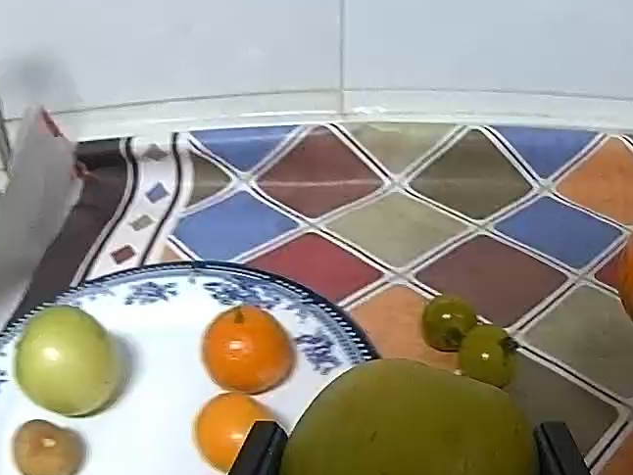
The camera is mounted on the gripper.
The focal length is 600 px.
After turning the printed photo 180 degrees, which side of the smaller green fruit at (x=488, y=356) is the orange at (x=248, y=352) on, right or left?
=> right
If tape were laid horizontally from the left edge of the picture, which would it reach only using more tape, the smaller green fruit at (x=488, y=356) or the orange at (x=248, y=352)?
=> the smaller green fruit
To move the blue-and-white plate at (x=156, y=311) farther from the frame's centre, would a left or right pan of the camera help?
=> right
